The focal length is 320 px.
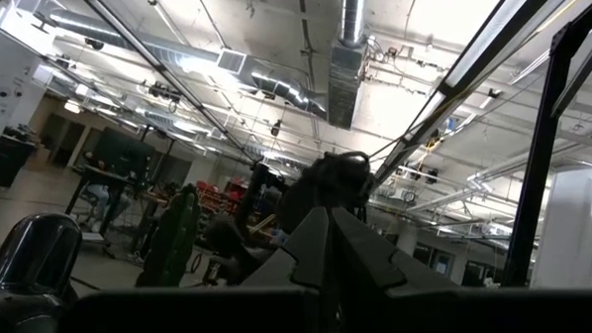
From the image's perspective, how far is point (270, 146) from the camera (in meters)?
4.868

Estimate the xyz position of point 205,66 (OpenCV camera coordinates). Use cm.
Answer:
(-99.0, -108.7, 351.6)

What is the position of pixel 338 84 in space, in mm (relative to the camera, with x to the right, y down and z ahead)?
(387, -751, 2950)

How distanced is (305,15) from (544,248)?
319.7cm

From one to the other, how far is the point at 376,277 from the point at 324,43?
3.075 meters

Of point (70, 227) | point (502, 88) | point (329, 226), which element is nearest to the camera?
point (329, 226)

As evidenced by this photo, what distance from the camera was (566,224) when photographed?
3.050m

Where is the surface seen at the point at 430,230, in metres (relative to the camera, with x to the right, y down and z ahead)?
(1.853, 0.883, 4.396)

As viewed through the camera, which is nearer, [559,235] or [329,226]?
[329,226]

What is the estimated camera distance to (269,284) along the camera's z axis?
0.192ft

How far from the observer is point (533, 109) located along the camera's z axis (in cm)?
268.8

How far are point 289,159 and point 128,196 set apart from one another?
7.391ft

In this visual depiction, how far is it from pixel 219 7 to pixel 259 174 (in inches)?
87.78

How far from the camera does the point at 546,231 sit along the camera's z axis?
316.3 centimetres

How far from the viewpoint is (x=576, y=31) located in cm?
69.6

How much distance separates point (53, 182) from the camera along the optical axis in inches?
186.03

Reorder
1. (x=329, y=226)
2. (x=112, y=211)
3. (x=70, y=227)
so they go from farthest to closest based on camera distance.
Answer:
(x=112, y=211) → (x=70, y=227) → (x=329, y=226)

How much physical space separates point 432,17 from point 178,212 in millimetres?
2382

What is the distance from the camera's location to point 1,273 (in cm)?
24.3

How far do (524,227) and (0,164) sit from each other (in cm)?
554.1

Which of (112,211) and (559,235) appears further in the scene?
(112,211)

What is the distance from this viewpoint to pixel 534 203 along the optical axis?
0.624 meters

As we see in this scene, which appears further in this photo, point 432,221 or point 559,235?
point 432,221
